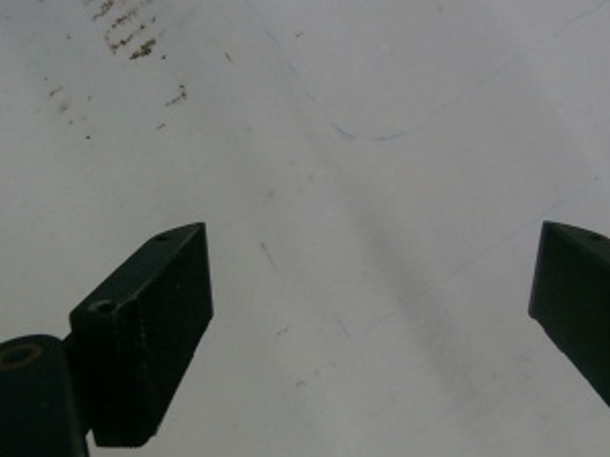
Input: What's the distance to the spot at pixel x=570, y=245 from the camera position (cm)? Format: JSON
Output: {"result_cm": 8.6}
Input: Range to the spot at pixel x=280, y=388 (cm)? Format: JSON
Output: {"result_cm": 22.7}
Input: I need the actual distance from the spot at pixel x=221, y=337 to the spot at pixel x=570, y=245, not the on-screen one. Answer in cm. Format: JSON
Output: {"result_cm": 18.3}
